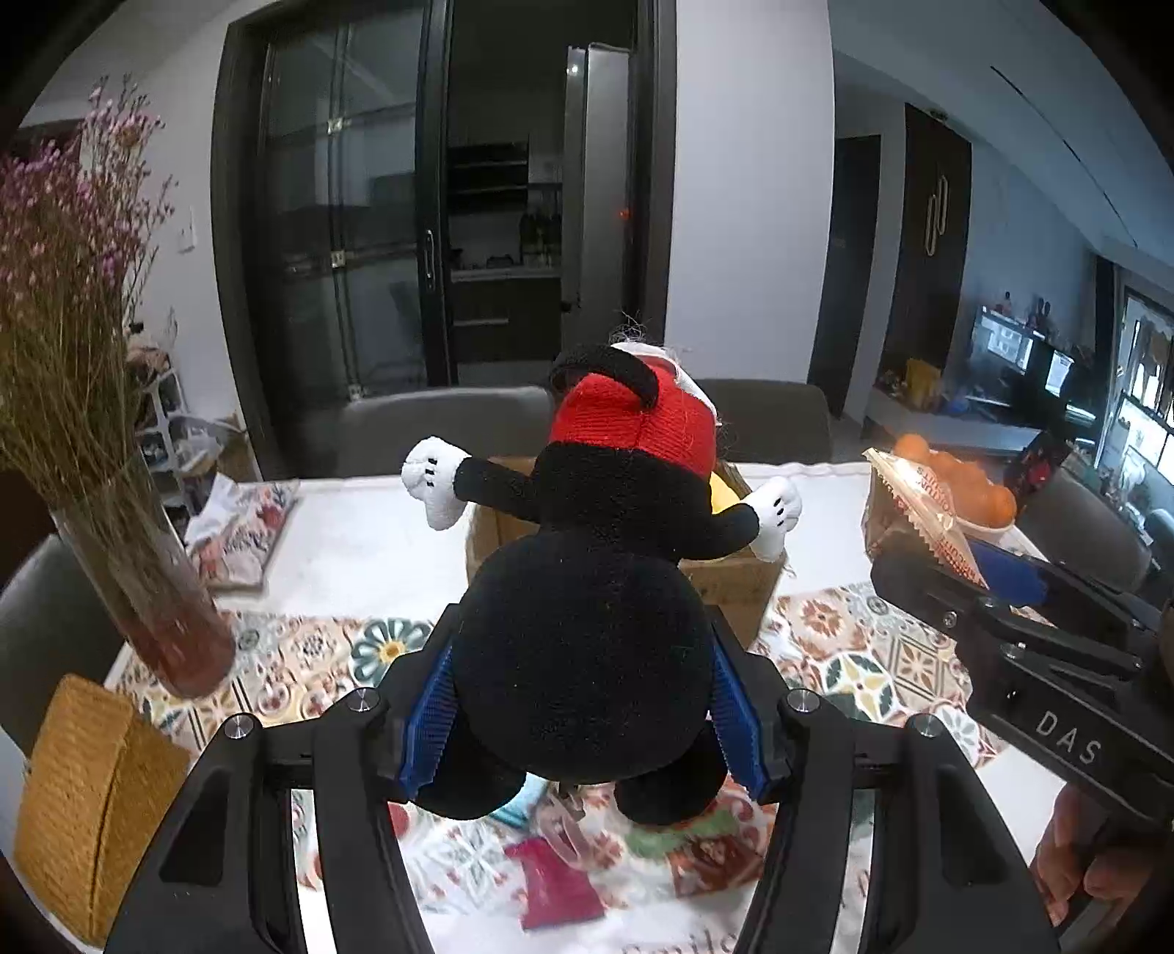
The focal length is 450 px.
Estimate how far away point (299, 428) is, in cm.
156.3
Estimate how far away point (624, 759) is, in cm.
8.2
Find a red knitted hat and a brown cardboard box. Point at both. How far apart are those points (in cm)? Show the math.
Red knitted hat: at (601, 412), depth ≈ 10.2 cm
Brown cardboard box: at (739, 584), depth ≈ 30.9 cm
Offset in the image plane ≈ 13.7 cm
Depth offset = 30.9 - 10.2 = 20.7 cm
Straight-line distance = √(offset in the image plane² + depth offset²) = √(13.7² + 20.7²) = 24.8 cm
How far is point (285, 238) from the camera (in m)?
1.139
